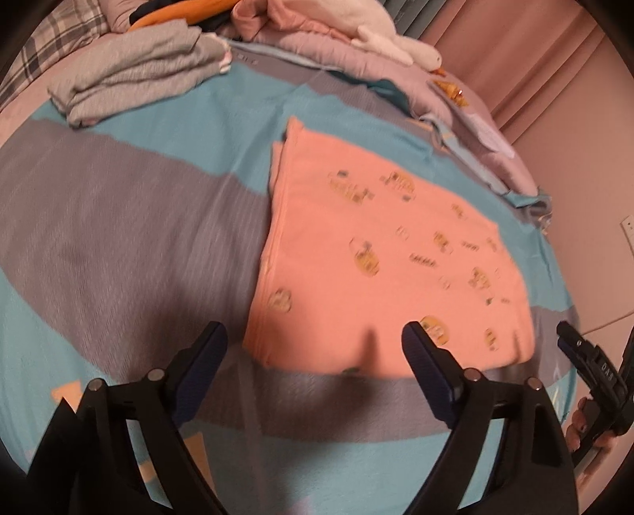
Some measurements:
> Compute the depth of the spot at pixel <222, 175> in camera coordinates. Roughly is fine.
Roughly 18 centimeters from the viewpoint.
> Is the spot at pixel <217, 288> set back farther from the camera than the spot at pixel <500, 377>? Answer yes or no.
no
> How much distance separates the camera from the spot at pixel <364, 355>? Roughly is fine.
About 14 centimeters from the camera.
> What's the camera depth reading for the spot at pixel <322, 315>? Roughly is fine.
It's about 14 centimeters away.
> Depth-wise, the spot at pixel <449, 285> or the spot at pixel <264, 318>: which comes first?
the spot at pixel <264, 318>
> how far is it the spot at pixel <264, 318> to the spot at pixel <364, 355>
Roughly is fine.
roughly 7 centimeters
